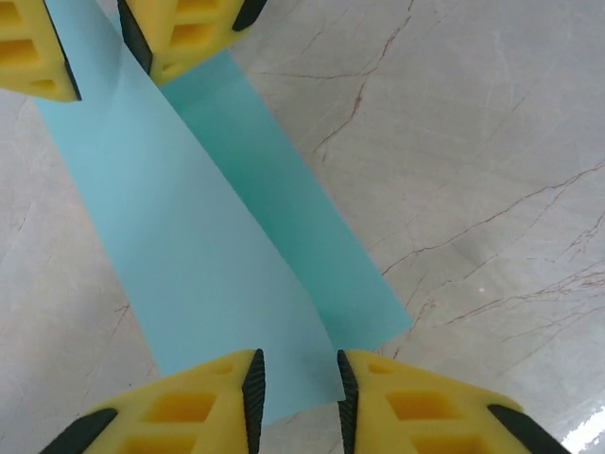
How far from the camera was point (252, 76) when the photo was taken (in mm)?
148

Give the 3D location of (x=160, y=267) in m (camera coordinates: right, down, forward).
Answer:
(-0.056, 0.016, 0.153)

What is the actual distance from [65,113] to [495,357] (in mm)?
207

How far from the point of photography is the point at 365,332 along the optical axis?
124 millimetres

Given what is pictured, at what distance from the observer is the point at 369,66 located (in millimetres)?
132

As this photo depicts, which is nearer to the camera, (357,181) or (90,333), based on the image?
(357,181)

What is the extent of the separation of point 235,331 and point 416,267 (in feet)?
0.226

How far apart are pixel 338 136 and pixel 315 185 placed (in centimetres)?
2.0

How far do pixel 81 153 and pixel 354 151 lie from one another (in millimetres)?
128

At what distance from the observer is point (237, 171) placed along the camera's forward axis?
14.6 cm

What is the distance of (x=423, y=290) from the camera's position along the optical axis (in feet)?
0.390

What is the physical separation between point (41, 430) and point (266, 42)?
199 mm

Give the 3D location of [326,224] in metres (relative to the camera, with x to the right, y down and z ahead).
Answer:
(0.010, -0.001, 0.132)

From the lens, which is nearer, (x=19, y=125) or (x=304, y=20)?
(x=304, y=20)

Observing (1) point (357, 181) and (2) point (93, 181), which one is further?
(2) point (93, 181)

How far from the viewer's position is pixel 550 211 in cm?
10.9

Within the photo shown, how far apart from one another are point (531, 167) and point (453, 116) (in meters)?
0.029

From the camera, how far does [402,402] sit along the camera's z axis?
0.070 metres

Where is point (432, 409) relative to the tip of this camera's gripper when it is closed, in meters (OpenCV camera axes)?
(0.025, 0.000, -0.022)

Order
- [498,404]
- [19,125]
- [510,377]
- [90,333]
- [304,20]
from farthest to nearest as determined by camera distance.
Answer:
[19,125] > [90,333] > [304,20] > [510,377] > [498,404]

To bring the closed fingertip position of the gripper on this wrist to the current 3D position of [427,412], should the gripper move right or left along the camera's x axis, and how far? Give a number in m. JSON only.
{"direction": "right", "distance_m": 0.025}

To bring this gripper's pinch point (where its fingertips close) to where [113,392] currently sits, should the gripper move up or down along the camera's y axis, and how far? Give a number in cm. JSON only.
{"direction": "down", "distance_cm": 3.5}

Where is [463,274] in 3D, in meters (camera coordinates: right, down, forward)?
(0.052, 0.015, 0.115)

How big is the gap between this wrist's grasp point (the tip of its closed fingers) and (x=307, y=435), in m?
0.050

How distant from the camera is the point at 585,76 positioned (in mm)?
109

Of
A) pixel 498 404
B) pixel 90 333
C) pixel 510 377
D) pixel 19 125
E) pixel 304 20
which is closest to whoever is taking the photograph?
pixel 498 404

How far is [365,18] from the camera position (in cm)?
13.4
